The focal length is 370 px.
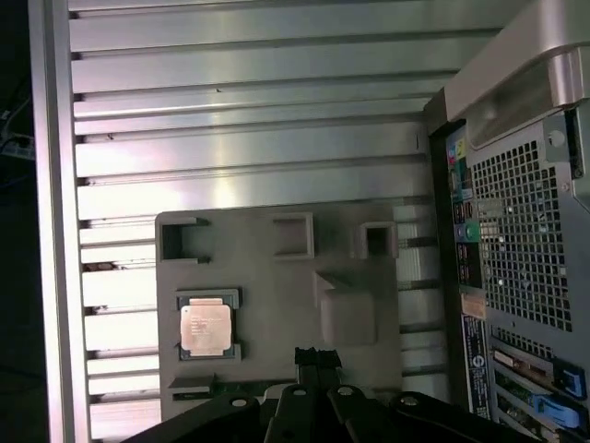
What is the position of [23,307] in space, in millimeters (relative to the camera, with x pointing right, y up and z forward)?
(-842, -254, 1118)

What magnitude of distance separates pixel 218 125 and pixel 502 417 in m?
0.36

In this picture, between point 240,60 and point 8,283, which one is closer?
point 240,60

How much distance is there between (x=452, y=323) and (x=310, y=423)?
270mm

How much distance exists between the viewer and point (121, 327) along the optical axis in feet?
1.08

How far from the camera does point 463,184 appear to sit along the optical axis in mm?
302

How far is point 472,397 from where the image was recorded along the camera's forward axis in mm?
320

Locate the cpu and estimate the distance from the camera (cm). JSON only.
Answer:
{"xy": [206, 328], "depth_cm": 31.2}

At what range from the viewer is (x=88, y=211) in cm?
33.4

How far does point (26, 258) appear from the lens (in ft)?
3.68

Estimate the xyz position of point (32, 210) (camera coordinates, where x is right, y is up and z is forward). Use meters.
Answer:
(-0.819, 0.047, 1.127)

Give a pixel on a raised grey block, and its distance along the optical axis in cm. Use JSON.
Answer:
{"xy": [346, 308], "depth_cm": 19.2}

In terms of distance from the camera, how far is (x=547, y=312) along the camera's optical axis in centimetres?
21.5

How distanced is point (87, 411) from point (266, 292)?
0.20 m

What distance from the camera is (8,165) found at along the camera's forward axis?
112.7cm

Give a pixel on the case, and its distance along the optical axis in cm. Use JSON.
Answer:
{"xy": [517, 232], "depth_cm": 23.8}

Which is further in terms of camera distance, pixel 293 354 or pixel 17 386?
pixel 17 386

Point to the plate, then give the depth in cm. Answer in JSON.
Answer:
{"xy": [277, 269], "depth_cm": 33.0}

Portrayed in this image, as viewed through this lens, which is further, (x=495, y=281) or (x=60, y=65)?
(x=60, y=65)

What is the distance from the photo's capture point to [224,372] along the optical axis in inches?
12.82

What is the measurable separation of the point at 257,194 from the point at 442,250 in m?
0.17
